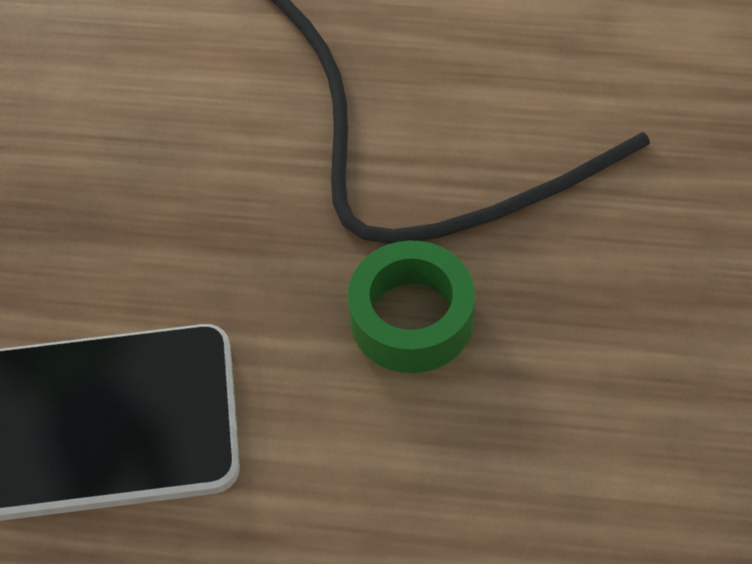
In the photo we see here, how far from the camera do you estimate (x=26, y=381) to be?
534 millimetres

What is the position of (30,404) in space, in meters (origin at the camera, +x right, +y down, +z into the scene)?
(-0.130, 0.046, 0.528)

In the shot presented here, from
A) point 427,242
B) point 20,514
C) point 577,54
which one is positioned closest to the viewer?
point 20,514

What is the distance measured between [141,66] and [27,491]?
0.687 ft

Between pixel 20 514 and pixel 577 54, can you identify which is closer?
pixel 20 514

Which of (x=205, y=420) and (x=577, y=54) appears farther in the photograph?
(x=577, y=54)

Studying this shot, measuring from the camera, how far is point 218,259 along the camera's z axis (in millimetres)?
570

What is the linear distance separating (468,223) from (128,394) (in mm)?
153

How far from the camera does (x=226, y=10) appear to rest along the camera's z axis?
0.64m

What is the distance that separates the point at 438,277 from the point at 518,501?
9.5cm

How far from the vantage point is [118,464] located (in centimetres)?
51.4

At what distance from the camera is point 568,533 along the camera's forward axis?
19.76 inches

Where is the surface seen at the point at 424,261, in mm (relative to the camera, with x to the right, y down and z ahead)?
(19, -8, 544)

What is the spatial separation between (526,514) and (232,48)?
255 millimetres

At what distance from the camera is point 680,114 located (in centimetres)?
60.0

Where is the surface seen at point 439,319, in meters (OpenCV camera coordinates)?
(0.025, 0.015, 0.551)

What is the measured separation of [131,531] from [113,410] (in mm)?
47

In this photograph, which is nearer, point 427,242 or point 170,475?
point 170,475

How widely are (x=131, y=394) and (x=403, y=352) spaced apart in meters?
0.10

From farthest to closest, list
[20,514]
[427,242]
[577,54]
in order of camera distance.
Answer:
[577,54] > [427,242] > [20,514]

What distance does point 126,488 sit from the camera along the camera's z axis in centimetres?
50.9

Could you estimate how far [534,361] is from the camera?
0.54 m

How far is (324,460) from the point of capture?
0.52 metres
